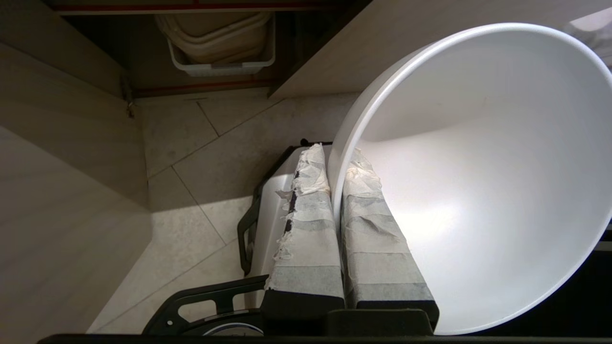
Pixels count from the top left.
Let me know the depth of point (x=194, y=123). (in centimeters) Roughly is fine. 103 centimeters, roughly.
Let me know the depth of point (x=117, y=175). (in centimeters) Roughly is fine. 69 centimeters, roughly.
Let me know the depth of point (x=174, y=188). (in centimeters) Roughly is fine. 103 centimeters, roughly.
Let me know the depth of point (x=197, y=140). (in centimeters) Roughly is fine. 104 centimeters, roughly.
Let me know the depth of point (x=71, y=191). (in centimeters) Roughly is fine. 48 centimeters, roughly.
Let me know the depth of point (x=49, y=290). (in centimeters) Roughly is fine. 40 centimeters, roughly.
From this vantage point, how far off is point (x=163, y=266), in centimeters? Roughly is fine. Point (x=163, y=266) sits about 104 centimeters away.
